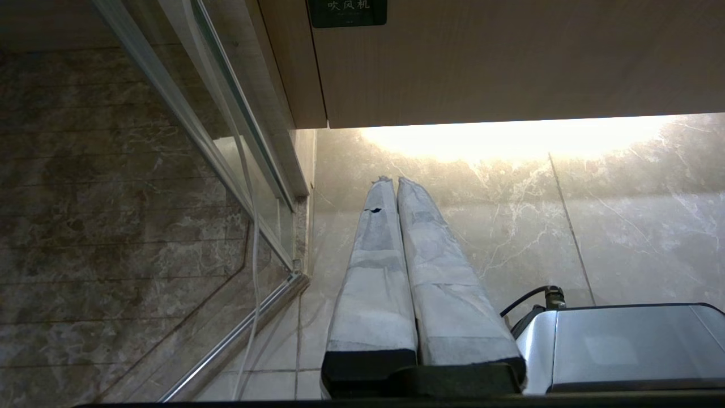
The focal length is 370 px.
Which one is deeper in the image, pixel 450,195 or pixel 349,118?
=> Pixel 450,195
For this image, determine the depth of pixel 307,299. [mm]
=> 685mm
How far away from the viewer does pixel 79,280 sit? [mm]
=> 683mm
